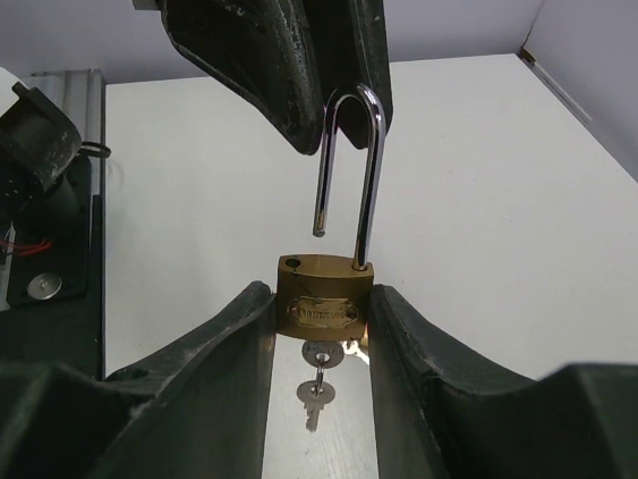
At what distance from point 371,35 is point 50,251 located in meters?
0.45

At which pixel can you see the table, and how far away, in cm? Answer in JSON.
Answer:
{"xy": [501, 217], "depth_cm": 54.8}

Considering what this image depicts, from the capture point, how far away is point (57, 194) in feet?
1.41

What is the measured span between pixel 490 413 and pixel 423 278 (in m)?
0.45

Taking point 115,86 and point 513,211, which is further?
point 115,86

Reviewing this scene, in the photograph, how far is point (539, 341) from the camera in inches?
17.57

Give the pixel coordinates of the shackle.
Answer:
(366, 184)

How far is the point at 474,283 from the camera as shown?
0.48 metres

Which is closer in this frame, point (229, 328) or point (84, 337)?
point (229, 328)

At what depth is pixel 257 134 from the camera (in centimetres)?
60.2

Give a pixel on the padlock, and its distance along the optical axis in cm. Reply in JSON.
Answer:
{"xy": [322, 316], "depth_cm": 14.0}

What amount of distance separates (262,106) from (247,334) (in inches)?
2.87

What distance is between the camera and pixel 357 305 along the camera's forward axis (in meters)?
0.14

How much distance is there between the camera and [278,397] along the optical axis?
1.297 feet

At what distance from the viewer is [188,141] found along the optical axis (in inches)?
23.02

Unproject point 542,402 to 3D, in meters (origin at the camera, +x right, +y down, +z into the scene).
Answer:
(0.019, 0.014, 0.037)

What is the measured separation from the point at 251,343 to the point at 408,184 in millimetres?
496

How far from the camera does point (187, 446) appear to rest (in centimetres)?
5.7

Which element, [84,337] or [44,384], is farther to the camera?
[84,337]

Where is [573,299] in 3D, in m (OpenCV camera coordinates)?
(0.282, 0.066, 0.481)
